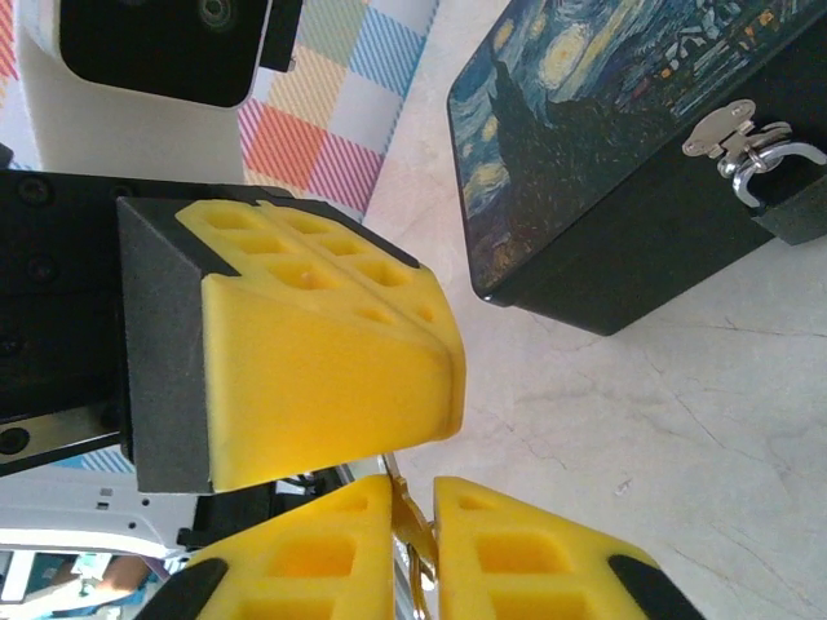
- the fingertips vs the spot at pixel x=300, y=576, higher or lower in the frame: higher
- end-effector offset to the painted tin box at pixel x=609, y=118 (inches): right by 3.0, up by 2.1, forward by 5.6
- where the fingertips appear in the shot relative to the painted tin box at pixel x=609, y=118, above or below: below
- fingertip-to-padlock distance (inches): 6.5
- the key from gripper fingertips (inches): 0.2
